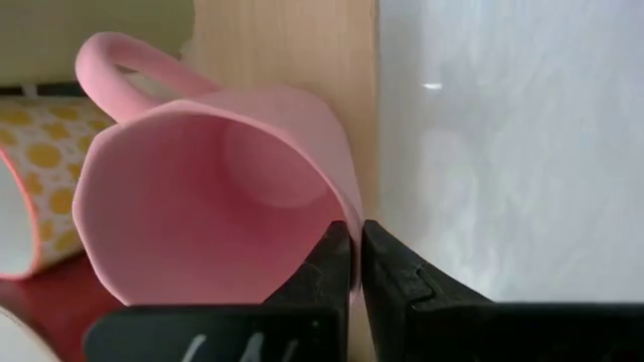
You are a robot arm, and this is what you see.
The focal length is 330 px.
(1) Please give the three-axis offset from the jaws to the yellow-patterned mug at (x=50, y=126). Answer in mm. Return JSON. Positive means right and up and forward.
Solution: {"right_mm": -140, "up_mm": 29, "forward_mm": 55}
